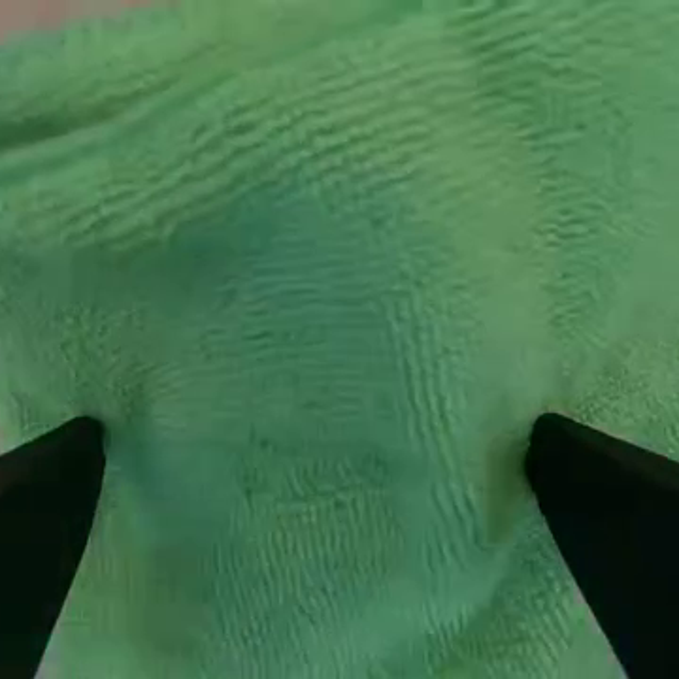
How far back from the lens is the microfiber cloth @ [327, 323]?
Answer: around 10.6 cm
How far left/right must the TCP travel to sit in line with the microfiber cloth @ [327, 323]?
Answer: 0.1 cm to the left
